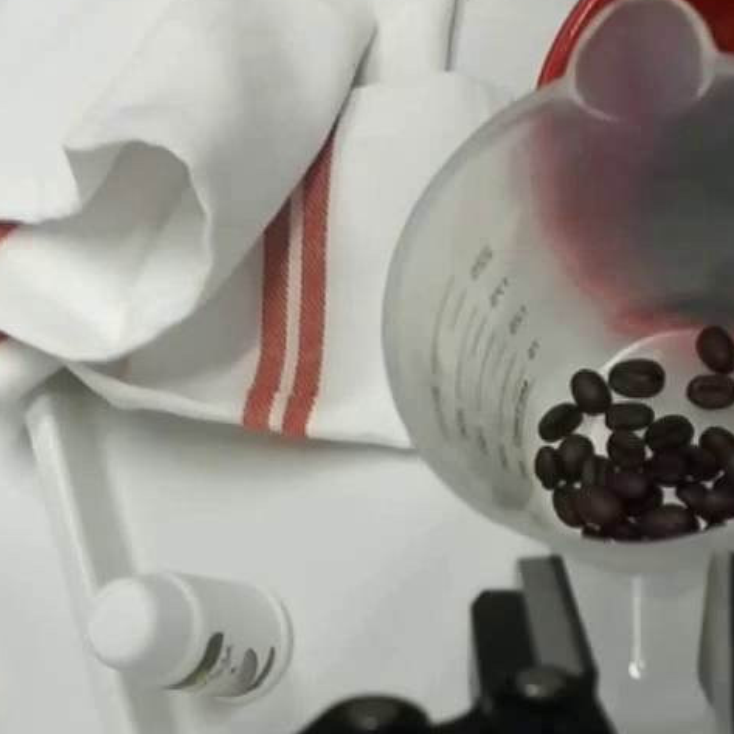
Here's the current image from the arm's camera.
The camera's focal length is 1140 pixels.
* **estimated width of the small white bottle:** 0.038 meters
